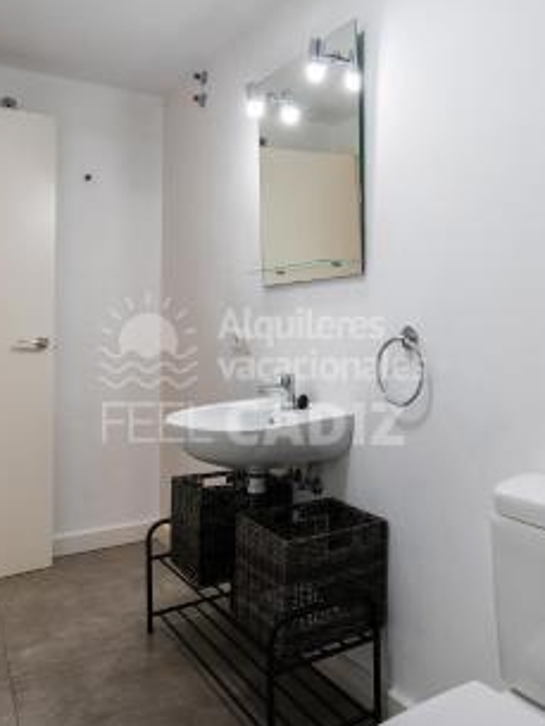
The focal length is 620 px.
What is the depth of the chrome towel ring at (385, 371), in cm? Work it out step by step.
Edges: (400, 329), (410, 407)
Physical size ≈ 21.6 cm
Apparent size = √((410 − 400)² + (407 − 329)²) = 79 px
Distance from the camera = focal length × physical size / apparent size = 620 × 21.6 / 79 = 169.5 cm
